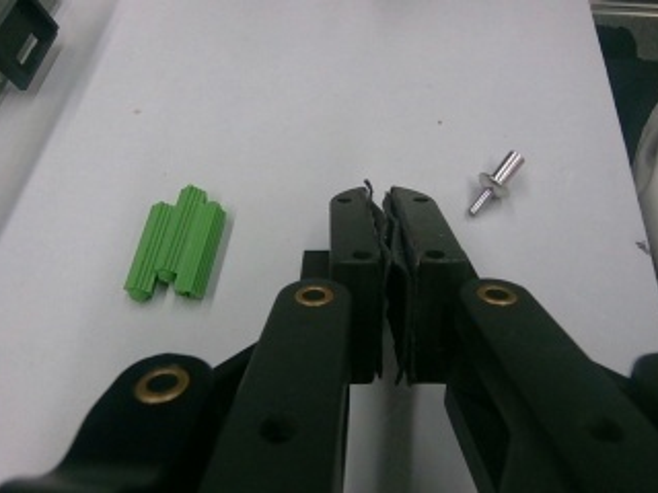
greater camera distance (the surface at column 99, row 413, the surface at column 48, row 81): surface at column 48, row 81
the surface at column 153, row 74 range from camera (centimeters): 14.8
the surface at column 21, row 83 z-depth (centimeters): 14.0
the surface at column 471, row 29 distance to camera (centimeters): 14.9
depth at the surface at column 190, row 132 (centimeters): 13.6
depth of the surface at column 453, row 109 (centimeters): 13.3
